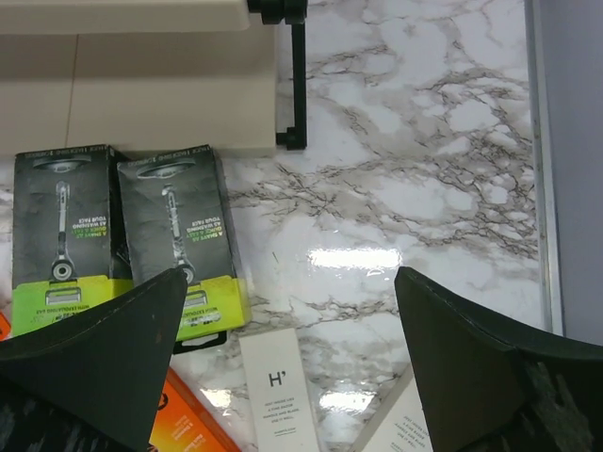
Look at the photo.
If someone pokes the left side of the orange pack seen at [185, 427] from the camera's perspective, does it slide closer or farther with respect to the black Gillette razor pack seen at [70, 250]?
a. farther b. closer
Answer:
a.
Is the orange pack seen at [185, 427]'s pixel x-coordinate greater than half the image width?
a. no b. yes
Answer:
a.
Which of the black Gillette razor pack seen at [70, 250] or the orange pack seen at [185, 427] survives longer if the picture is cropped downward from its top?
a. the black Gillette razor pack b. the orange pack
Answer:
b.
To drag a selection box from the center of the orange pack seen at [185, 427] to the center of the black Gillette razor pack seen at [70, 250] in top-origin pixel coordinates, would the y displacement be negative or positive?
a. positive b. negative
Answer:
b.
